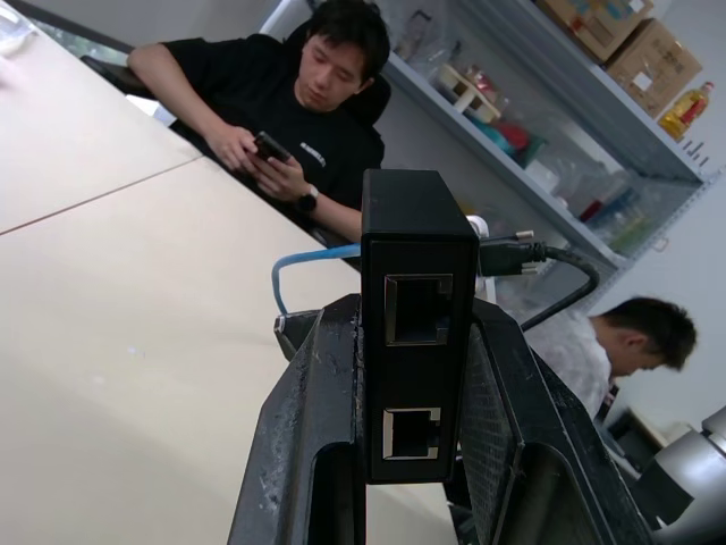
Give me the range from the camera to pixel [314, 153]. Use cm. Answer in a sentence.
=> The distance between the lens and pixel [314, 153] is 105.5 cm.
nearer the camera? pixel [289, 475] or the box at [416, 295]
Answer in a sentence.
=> Of pixel [289, 475] and the box at [416, 295], nearest the camera position is pixel [289, 475].
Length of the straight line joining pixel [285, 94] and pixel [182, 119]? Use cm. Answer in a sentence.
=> Pixel [285, 94] and pixel [182, 119] sit about 26.0 cm from each other.
